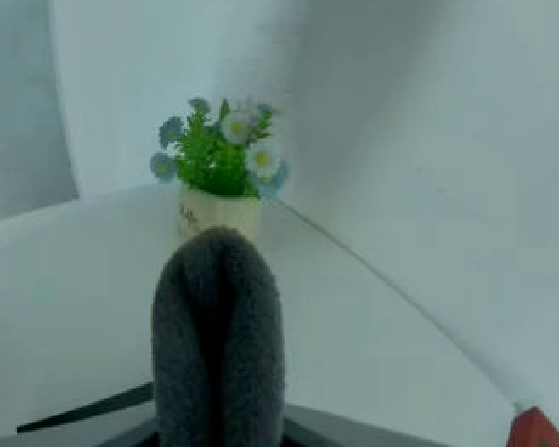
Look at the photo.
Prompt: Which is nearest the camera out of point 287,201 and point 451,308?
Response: Point 451,308.

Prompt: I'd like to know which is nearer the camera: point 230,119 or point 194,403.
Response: Point 194,403.

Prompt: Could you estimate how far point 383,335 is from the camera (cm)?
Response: 27.9 centimetres.

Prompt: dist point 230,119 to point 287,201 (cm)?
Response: 23.0 centimetres.

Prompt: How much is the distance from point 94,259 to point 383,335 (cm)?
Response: 36.7 centimetres.

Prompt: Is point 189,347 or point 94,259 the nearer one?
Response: Point 189,347.

